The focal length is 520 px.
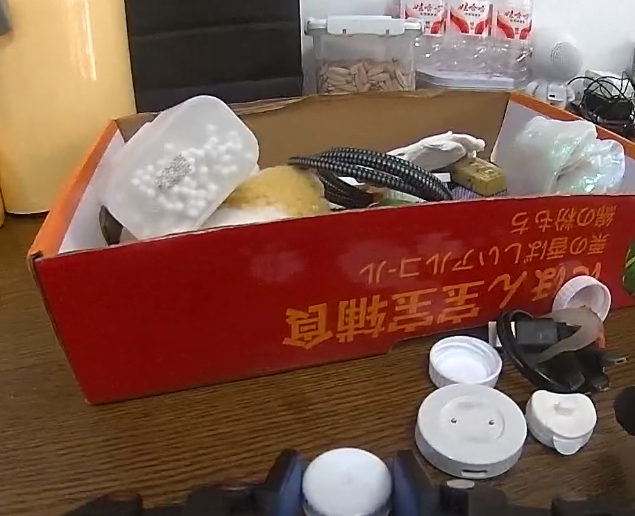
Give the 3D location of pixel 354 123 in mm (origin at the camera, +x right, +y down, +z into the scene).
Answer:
(28, -107, 400)

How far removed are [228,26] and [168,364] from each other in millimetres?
411

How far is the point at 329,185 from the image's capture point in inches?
10.16

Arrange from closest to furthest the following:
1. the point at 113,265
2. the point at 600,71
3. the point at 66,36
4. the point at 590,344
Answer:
the point at 113,265 → the point at 590,344 → the point at 66,36 → the point at 600,71

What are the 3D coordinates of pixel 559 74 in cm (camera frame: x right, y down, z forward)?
(32.8, -26.6, 63.6)

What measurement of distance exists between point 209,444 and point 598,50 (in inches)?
31.62

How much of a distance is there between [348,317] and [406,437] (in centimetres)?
5.2

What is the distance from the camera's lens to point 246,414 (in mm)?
192

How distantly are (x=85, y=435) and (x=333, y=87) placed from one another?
17.27 inches

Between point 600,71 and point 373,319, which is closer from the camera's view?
point 373,319

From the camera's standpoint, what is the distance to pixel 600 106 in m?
0.652

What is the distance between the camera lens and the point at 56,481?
6.40 inches

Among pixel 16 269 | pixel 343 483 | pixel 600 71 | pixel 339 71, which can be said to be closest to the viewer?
pixel 343 483

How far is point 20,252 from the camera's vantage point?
33.3 cm

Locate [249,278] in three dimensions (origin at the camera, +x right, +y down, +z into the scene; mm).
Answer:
(-24, 7, 183)

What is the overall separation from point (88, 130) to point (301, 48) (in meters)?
0.239

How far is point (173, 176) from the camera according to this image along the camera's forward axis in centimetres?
20.1

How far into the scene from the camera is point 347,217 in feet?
0.588

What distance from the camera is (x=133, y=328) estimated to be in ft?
0.597

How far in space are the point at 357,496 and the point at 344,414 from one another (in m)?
0.056

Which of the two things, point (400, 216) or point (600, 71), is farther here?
point (600, 71)

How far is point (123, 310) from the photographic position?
177 mm
